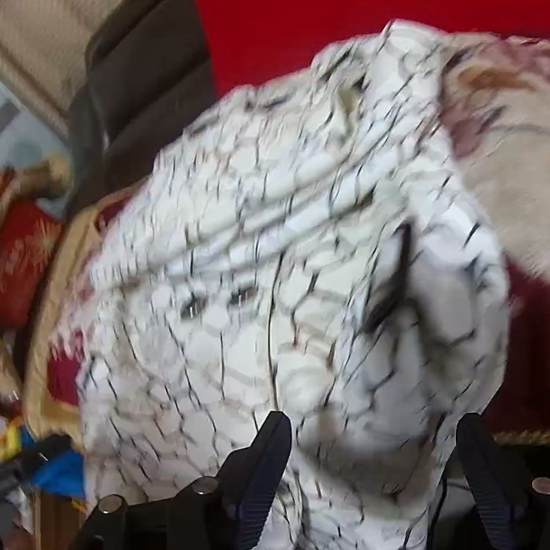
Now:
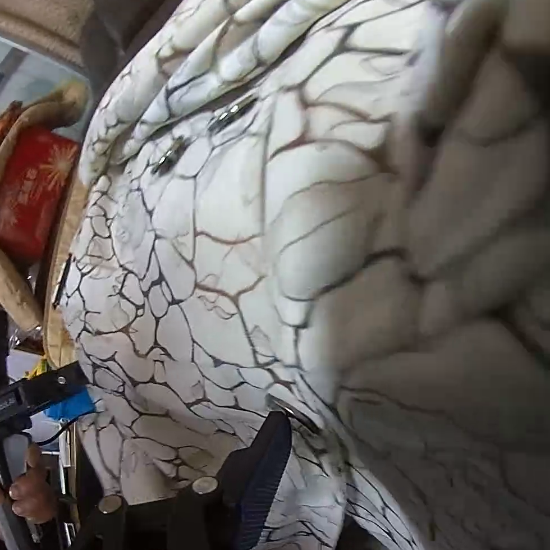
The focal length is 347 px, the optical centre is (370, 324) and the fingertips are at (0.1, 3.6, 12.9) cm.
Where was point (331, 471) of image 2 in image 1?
[292, 517]
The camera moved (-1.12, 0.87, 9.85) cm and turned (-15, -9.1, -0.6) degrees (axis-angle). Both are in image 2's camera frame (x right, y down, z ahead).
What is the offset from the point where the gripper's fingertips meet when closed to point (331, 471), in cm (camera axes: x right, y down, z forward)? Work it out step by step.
Same point in image 1: (292, 517)
Lens distortion: too large to triangulate
Depth ≈ 12.1 cm
Right of the camera ≈ -1.4 cm
Down from the camera ≈ 5.5 cm
From the fingertips = (right, down, depth) - fingertips = (-1.4, 5.5, 12.1) - (0.1, 3.6, 12.9) = (-1.5, 1.9, -0.8) cm
Would the fingertips close on that exact spot? maybe
